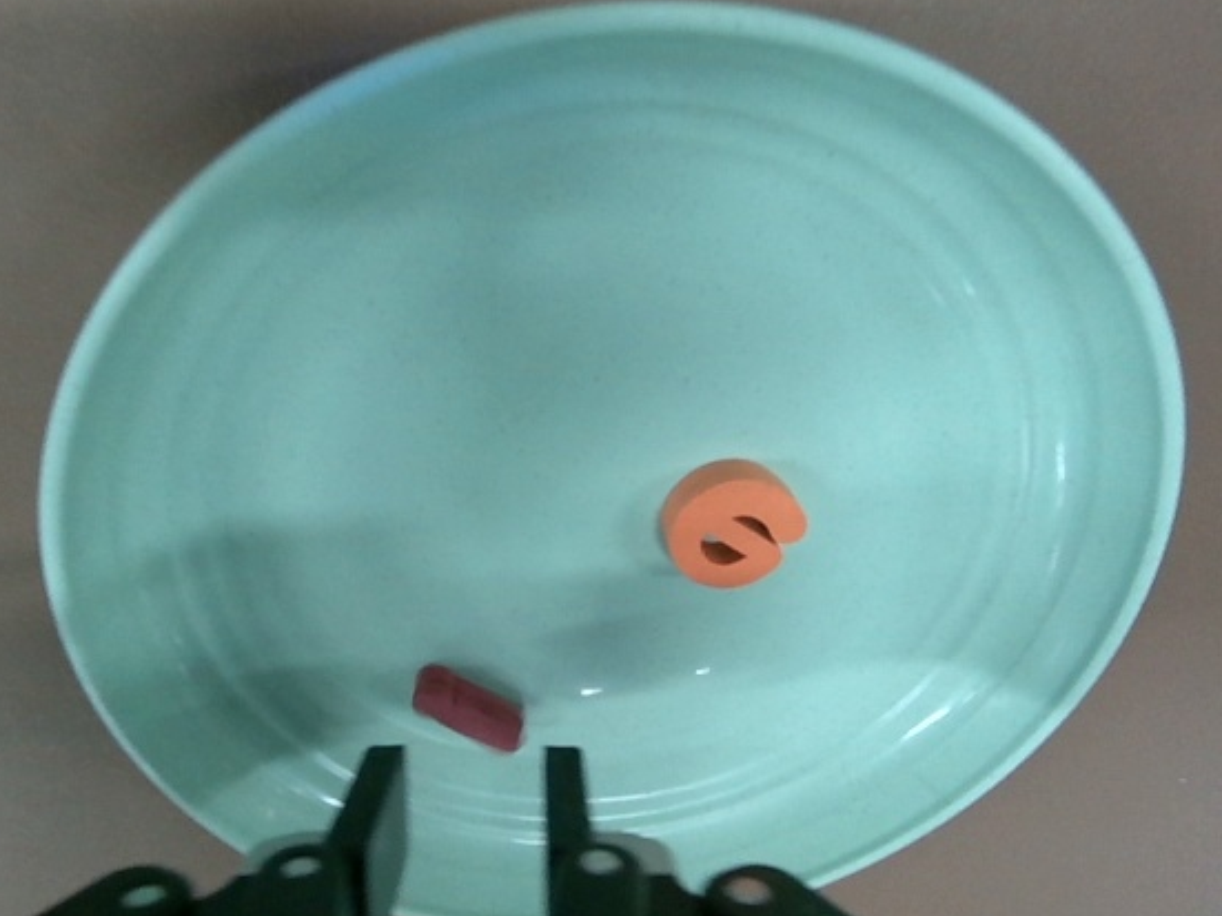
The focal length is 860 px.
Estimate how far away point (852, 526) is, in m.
0.171
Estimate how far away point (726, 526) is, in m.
0.162
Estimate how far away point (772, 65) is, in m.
0.118
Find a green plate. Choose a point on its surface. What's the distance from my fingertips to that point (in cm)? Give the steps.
Where the fingertips would meet: pixel (471, 795), depth: about 16.4 cm
Green plate: pixel (393, 389), depth: about 15.1 cm
Forward = object depth - fingertip depth = 15.1 - 16.4 = -1.3 cm
Right of the fingertips: about -1.3 cm
Down from the fingertips: about -7.7 cm
Distance = sqrt(forward^2 + right^2 + down^2) = sqrt((-1.3)^2 + (-1.3)^2 + (-7.7)^2) = 7.9 cm
